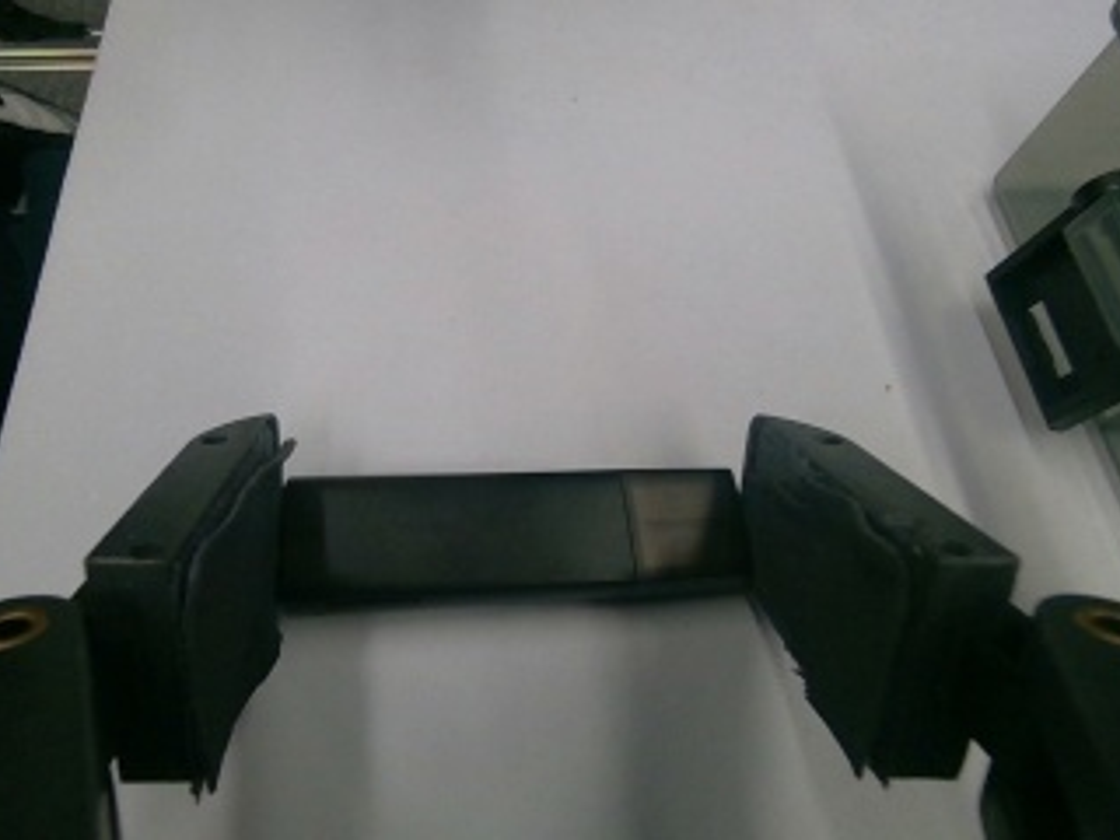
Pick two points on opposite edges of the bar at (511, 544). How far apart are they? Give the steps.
Physical span ~ 1.4 cm
Edge pixels: (510, 475), (513, 598)
Apparent span = sqrt((513 - 510)**2 + (598 - 475)**2) = 123 px
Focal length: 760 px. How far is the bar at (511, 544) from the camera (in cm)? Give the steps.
Depth = focal length * physical span / apparent span = 760 * 1.4 / 123 = 8.7 cm
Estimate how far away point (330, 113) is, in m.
0.14
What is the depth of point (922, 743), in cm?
6.2
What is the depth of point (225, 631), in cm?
6.8
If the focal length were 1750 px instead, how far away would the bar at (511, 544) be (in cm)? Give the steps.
Depth = focal length * physical span / apparent span = 1750 * 1.4 / 123 = 19.9 cm
